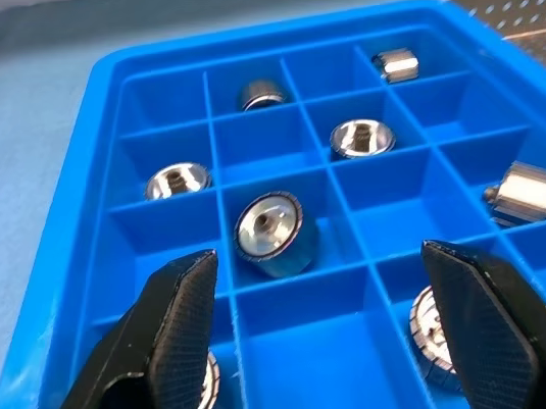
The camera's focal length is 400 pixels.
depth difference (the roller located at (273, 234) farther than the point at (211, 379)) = 4 cm
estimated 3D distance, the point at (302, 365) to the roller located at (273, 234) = 6 cm
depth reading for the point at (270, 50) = 26 cm
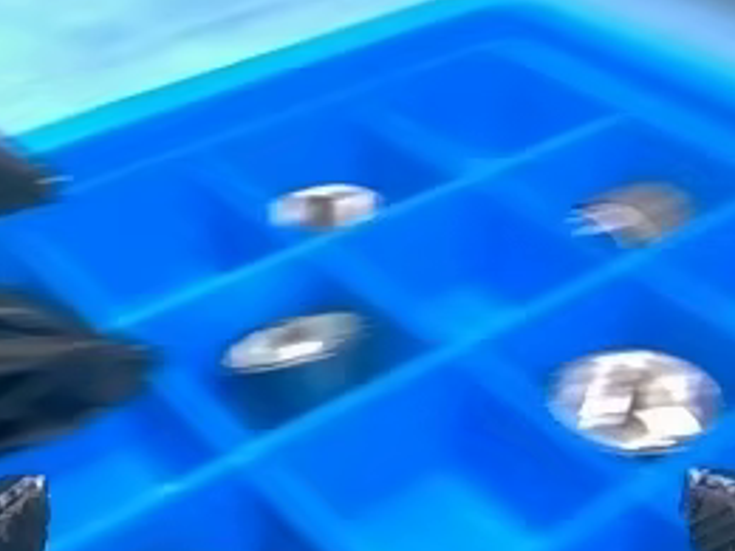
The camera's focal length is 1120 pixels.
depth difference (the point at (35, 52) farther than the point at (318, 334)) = 21 cm
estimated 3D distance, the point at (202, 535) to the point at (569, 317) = 10 cm
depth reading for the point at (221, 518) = 21 cm
